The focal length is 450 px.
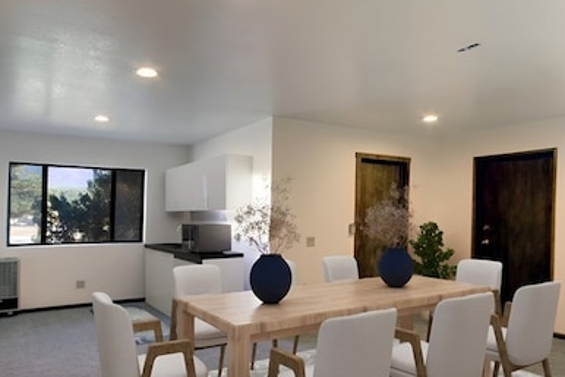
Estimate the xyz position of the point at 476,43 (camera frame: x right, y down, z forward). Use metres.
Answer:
(1.21, -0.90, 2.86)

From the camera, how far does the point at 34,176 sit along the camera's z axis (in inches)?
243

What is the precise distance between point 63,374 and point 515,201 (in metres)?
5.08

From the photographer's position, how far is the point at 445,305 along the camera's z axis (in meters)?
2.10

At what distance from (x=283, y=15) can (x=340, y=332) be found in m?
1.72

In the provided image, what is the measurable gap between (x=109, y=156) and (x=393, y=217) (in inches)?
187

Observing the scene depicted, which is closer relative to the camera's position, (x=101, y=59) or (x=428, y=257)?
(x=101, y=59)

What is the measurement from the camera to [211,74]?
356 centimetres

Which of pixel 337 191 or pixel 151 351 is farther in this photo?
pixel 337 191

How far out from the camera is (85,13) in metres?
2.53

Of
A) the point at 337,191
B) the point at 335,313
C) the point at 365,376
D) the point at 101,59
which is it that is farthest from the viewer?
the point at 337,191

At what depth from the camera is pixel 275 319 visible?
7.28 feet

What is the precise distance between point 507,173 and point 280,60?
3591 mm

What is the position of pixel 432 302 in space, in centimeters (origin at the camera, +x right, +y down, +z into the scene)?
(98, 75, 287)

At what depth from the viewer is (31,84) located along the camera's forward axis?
12.6ft

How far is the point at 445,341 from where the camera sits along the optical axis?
213cm

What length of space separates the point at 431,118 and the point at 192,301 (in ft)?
11.6

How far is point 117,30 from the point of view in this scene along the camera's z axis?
8.99 ft

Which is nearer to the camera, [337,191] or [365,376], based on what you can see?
[365,376]

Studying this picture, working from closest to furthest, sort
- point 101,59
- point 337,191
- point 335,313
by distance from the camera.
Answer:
point 335,313, point 101,59, point 337,191

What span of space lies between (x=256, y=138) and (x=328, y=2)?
2.97 metres

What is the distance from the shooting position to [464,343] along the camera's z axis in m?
2.19

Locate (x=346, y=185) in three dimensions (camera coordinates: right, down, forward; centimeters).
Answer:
(78, -2, 546)
